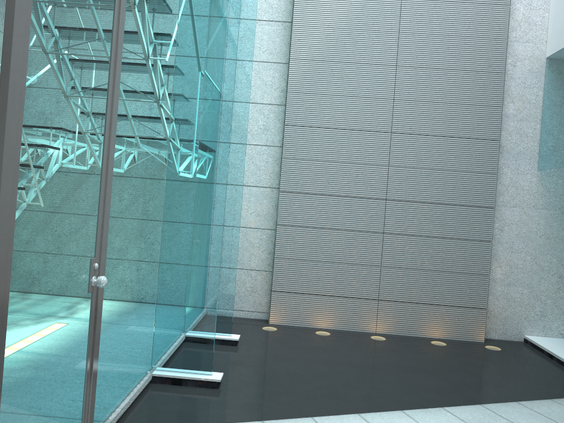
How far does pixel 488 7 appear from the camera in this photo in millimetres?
4858

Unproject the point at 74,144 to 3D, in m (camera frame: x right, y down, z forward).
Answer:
(-0.76, -0.24, 1.93)

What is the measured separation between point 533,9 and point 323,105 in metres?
2.22

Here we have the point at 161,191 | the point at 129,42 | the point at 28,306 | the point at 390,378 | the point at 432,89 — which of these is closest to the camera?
the point at 28,306

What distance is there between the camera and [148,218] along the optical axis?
2.96m

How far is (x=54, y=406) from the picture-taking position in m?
1.96

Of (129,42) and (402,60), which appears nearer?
(129,42)

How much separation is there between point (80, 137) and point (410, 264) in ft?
11.8

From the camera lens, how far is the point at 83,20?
6.30 feet

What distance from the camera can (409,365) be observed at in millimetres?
4035

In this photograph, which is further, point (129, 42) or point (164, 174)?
point (164, 174)

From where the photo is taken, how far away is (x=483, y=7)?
4866 mm

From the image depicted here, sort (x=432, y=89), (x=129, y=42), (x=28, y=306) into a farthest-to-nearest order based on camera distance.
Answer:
1. (x=432, y=89)
2. (x=129, y=42)
3. (x=28, y=306)

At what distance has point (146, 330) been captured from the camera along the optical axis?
3.11 meters

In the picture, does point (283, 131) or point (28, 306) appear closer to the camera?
point (28, 306)

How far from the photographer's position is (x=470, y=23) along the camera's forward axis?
192 inches

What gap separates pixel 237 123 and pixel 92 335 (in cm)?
232

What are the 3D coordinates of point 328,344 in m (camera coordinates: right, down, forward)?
(0.38, 1.10, 4.43)

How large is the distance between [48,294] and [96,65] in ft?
2.93

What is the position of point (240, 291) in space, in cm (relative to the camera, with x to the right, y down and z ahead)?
(-40, 77, 517)

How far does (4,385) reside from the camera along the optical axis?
62.9 inches

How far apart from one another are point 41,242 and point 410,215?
12.3 ft

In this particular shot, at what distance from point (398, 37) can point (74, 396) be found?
4.09 meters
